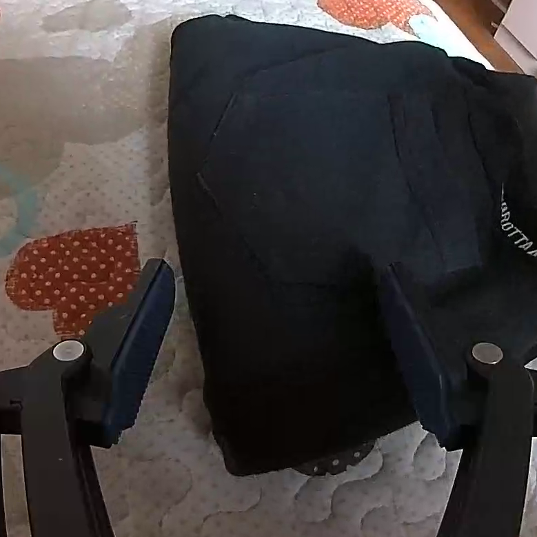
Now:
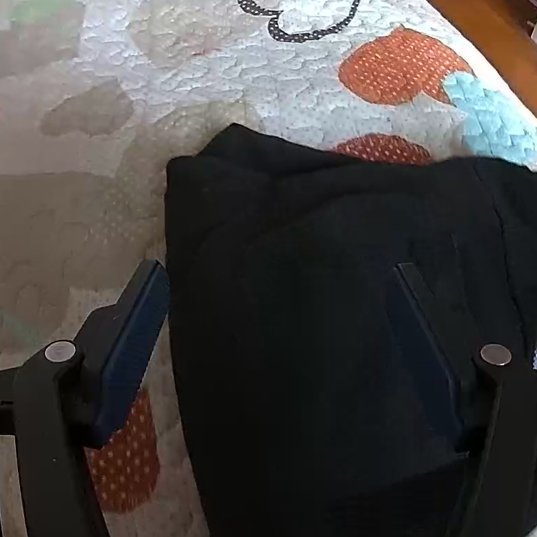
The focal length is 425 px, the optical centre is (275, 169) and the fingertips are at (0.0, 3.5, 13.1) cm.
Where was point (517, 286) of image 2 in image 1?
[478, 137]
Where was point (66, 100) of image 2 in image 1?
[67, 8]
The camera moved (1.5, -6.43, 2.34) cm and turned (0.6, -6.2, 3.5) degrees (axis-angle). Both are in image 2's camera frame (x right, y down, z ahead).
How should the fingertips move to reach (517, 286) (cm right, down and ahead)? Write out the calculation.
Same point in image 1: (478, 137)
Lens distortion: too large to triangulate
Depth by eye ≈ 14.4 cm
Right of the camera ≈ 9.6 cm
Down from the camera ≈ 4.6 cm
Offset = (right, down, depth) - fingertips = (9.6, 4.6, 14.4) - (0.0, 3.5, 13.1) = (9.6, 1.1, 1.3) cm
Between the fingers? no
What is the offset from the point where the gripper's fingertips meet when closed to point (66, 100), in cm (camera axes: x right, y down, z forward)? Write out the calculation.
Same point in image 1: (67, 8)
Lens distortion: too large to triangulate
Depth by eye ≈ 28.3 cm
Right of the camera ≈ -15.4 cm
Down from the camera ≈ -5.0 cm
Offset = (right, down, depth) - fingertips = (-15.4, -5.0, 28.3) - (0.0, 3.5, 13.1) = (-15.4, -8.5, 15.2) cm
Between the fingers? no
